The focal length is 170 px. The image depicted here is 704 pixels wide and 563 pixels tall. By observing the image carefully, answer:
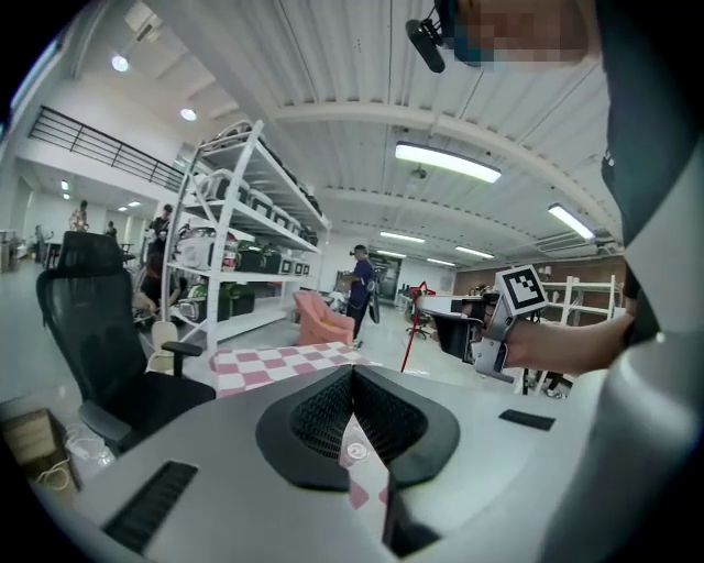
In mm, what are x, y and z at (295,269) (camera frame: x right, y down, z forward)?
(-705, -167, 2068)

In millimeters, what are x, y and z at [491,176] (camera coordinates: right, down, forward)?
(1501, -1140, 1280)

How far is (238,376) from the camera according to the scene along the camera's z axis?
0.43 meters

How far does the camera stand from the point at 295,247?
2.42 m

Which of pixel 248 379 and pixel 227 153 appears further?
pixel 227 153

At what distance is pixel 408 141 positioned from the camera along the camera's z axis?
1.58 metres

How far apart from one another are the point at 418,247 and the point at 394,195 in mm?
2070

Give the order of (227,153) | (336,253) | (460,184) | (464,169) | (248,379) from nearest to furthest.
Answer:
(248,379) < (227,153) < (464,169) < (460,184) < (336,253)

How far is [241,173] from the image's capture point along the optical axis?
75.8cm

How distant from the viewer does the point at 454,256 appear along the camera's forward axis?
432.9 cm

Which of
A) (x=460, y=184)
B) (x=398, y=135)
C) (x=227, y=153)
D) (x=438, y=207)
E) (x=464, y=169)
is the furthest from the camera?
(x=438, y=207)

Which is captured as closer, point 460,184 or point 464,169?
point 464,169

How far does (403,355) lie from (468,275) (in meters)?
3.62

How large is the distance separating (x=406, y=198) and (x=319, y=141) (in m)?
1.89

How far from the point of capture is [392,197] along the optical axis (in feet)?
9.81

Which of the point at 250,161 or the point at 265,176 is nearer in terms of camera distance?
the point at 250,161

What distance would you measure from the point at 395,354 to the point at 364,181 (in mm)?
3050

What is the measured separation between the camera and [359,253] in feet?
8.15

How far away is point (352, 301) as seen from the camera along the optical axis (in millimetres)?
2555

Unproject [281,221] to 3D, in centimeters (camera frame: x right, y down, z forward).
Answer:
(-68.7, -61.0, 152.6)

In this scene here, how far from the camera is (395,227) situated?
4509 millimetres

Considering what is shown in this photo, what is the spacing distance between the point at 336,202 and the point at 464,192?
8.778 ft

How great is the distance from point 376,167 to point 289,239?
1801 millimetres
